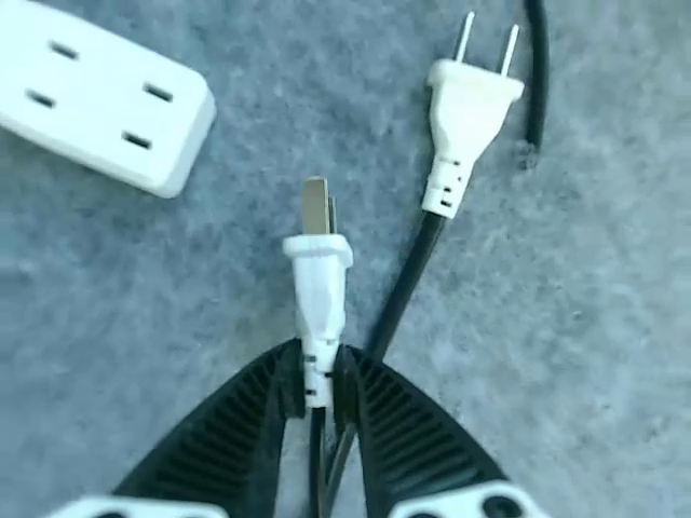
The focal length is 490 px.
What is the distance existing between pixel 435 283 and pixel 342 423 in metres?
0.048

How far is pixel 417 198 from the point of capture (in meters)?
0.137

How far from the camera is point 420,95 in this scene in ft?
0.444

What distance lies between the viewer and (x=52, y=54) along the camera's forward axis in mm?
107

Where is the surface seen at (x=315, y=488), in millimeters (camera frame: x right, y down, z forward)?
(-11, 63, 135)

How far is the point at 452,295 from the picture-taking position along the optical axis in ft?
0.460

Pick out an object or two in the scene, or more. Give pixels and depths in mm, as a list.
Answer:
- white outlet block [103, 103]: 109 mm
- grey carpet [605, 357]: 146 mm

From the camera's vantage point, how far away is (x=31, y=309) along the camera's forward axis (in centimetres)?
12.8

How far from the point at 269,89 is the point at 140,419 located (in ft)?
0.315

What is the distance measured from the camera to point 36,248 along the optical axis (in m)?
0.127

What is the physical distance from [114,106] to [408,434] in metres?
0.094

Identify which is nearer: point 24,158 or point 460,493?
point 460,493

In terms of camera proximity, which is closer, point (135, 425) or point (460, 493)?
point (460, 493)

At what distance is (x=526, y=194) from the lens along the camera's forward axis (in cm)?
14.1

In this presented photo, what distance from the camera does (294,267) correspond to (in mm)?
113

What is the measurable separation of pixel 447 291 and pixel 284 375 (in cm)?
5.5

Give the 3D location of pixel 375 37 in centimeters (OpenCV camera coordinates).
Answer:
(0.5, -6.0, 13.3)
